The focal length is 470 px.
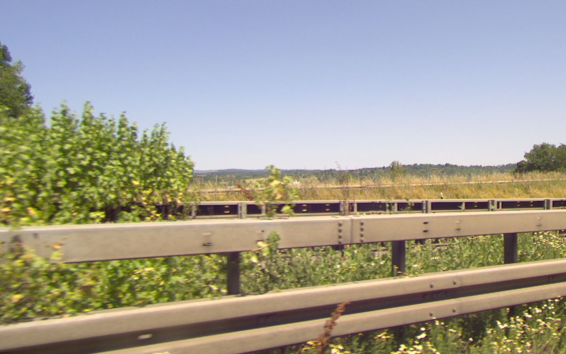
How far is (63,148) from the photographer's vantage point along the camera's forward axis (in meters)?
4.40

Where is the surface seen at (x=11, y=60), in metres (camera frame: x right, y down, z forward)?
(-40.68, -16.96, 76.56)

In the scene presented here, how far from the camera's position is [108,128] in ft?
15.0

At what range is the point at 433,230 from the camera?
354 centimetres

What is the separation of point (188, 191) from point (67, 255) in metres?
2.26

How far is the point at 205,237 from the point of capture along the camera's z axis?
2.84 meters

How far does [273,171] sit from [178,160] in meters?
1.97

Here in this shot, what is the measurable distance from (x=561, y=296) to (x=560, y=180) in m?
42.3

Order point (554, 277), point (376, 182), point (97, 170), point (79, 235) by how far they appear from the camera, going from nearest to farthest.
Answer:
point (79, 235) → point (554, 277) → point (97, 170) → point (376, 182)

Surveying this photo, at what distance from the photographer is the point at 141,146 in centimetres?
486

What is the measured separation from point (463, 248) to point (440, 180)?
30850mm

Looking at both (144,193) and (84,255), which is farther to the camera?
(144,193)

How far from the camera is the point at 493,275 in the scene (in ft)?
11.5

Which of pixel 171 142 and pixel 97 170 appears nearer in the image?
pixel 97 170

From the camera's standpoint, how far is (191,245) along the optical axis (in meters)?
2.81

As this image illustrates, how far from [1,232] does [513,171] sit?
4313cm

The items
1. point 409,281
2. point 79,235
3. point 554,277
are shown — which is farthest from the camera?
point 554,277

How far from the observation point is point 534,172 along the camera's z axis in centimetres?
4009

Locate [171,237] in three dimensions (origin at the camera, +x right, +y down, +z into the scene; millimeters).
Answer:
(-616, 330, 2758)

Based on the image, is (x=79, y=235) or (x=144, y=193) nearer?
(x=79, y=235)

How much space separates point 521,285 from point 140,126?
379 centimetres

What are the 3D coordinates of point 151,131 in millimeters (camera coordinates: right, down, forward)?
(-1293, -437, 4873)

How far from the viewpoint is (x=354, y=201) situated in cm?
2908
